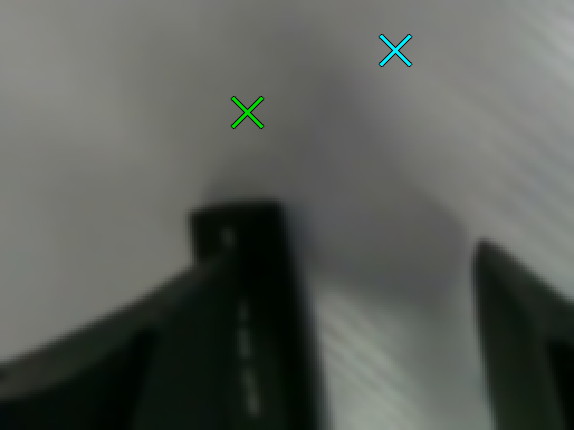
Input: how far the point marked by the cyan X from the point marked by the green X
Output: 40 mm
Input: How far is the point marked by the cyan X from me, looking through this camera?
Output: 147 mm
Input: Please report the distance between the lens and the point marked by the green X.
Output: 159 mm
